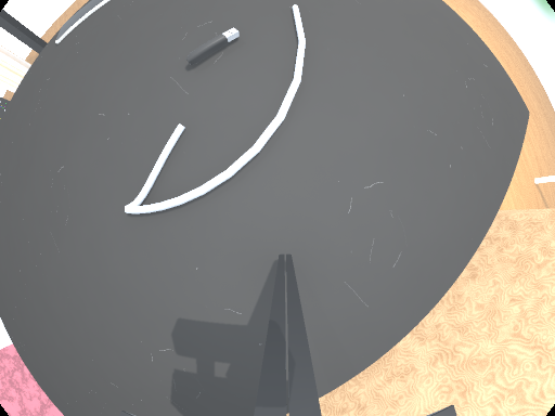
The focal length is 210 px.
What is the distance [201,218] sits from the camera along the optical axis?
0.13 metres

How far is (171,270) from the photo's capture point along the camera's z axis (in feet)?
0.44

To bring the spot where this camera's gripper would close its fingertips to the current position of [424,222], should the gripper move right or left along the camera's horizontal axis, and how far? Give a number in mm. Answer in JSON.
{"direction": "right", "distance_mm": 107}

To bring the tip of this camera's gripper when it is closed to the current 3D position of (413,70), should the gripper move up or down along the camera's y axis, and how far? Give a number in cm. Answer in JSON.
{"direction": "up", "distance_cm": 15.6}

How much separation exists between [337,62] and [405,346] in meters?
0.48

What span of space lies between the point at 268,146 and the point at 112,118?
14.7 cm

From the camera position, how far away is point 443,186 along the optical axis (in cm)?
13.5

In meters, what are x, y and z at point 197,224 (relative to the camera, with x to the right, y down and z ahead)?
(-0.053, 0.011, 0.134)

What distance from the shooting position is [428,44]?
0.14 m

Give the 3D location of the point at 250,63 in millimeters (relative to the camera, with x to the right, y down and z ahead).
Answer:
(-21, -113, 138)

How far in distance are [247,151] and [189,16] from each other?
0.574 ft

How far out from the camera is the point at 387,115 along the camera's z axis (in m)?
0.14

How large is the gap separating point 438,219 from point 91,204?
0.955 ft

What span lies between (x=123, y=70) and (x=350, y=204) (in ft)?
0.79

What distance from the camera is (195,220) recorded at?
13.4 centimetres

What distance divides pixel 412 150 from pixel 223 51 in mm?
171

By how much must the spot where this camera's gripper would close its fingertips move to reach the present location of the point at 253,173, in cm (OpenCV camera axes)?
(-2.1, -5.2, 0.9)

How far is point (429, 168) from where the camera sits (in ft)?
0.44

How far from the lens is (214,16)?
0.14m

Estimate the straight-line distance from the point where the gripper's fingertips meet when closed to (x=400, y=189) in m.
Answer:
0.10

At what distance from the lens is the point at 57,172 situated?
136mm

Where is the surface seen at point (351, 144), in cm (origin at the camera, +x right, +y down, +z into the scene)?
(5.1, -4.4, 13.6)
